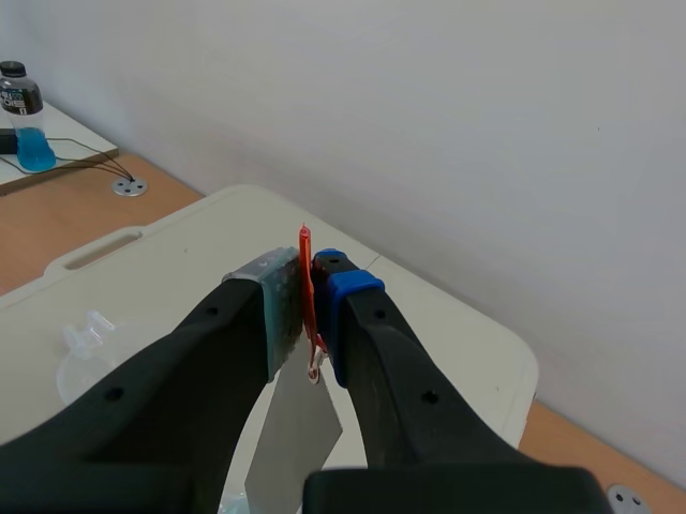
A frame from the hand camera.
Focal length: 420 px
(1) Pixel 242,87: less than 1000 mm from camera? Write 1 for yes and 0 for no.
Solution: 1
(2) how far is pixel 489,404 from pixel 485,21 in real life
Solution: 485 mm
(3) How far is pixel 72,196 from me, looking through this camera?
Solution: 901 mm
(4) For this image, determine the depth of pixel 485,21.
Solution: 542 mm
